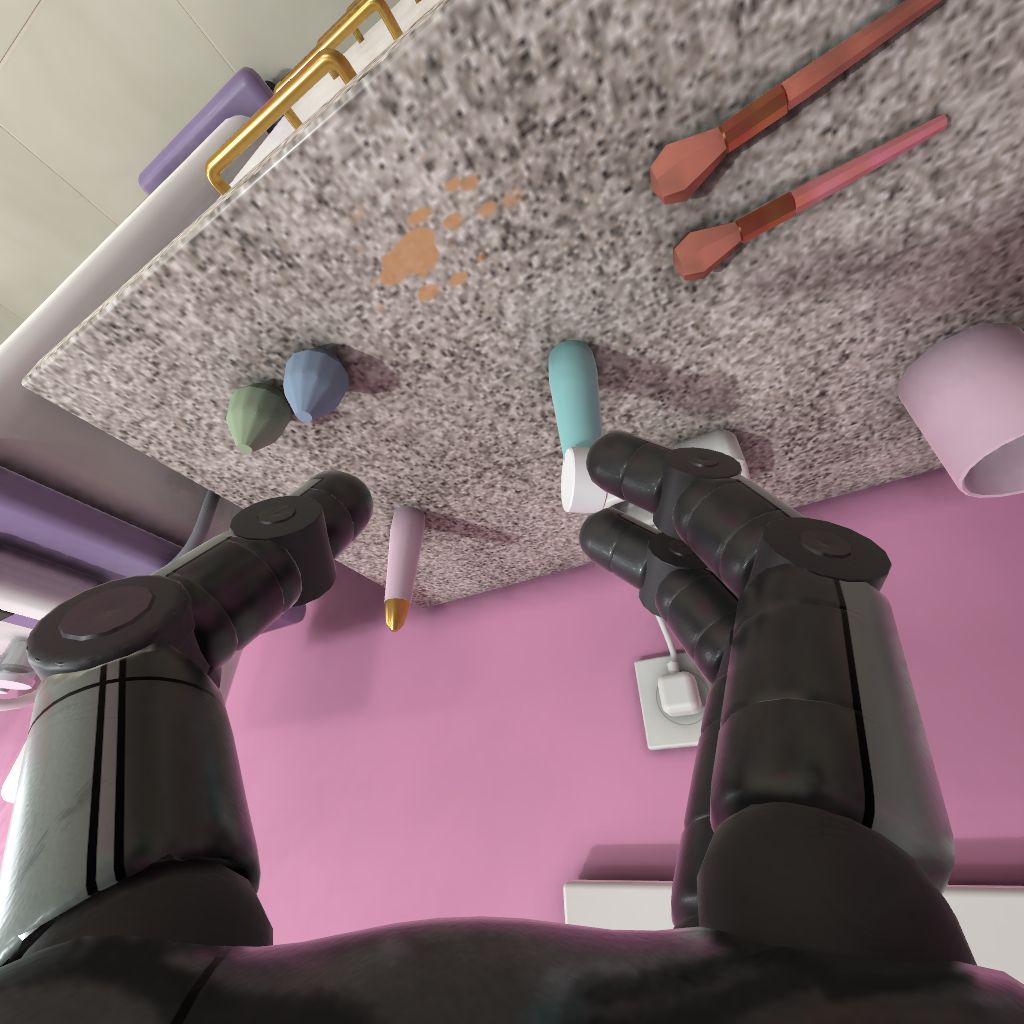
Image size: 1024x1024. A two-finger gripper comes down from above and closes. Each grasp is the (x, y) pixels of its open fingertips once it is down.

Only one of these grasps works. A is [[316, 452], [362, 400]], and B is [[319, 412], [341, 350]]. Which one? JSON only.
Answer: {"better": "B", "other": "misses"}

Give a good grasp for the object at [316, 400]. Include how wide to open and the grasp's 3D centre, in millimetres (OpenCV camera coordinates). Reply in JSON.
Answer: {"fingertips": [[258, 354], [367, 406]], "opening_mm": 74, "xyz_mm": [-133, -88, 322]}

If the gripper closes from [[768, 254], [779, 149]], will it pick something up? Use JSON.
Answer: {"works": true}

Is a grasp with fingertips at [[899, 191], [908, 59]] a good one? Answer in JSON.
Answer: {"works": false, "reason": "off_balance"}

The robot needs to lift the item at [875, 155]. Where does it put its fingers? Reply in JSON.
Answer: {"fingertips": [[791, 226], [792, 160]]}

